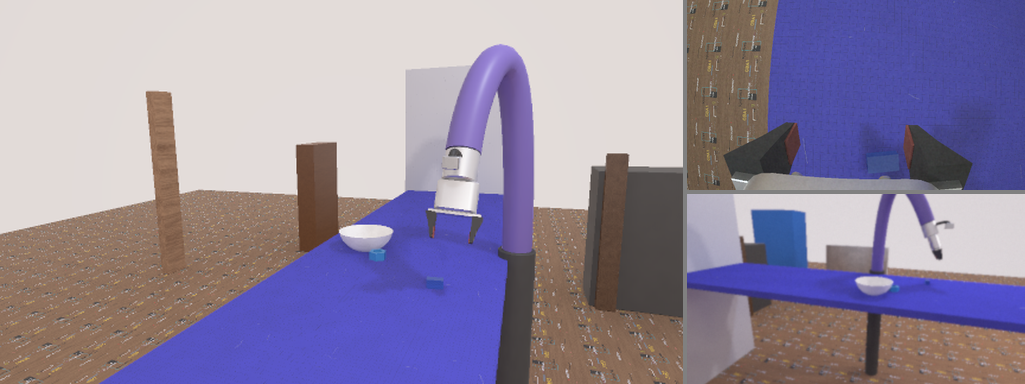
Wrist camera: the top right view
the block located at (882,161) distance from the spot at (702,33) = 115.1 cm
the spot at (777,30) distance from the spot at (744,95) = 80.4 cm
the spot at (859,100) distance from the spot at (941,19) = 14.7 cm
the spot at (795,99) distance from the spot at (817,139) = 5.2 cm
more remote of the spot at (702,33) and the spot at (859,100) = The spot at (702,33)
the block located at (882,161) depth (from camera) = 23.7 cm
